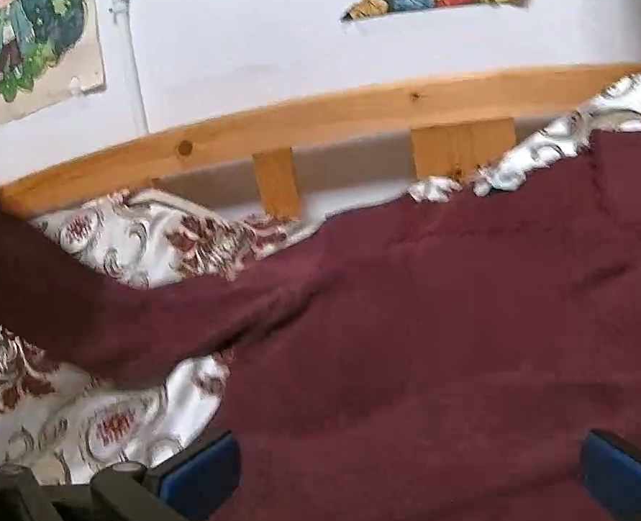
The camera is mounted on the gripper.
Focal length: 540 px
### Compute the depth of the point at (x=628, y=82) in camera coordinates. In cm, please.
Its depth is about 43.9 cm.

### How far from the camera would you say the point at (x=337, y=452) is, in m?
0.296 m or so.

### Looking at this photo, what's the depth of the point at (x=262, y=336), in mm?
About 433 mm from the camera.

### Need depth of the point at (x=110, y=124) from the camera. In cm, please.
Around 72.3 cm.

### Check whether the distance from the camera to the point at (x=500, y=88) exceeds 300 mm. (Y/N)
Y.

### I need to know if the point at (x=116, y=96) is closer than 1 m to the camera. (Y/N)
Y.

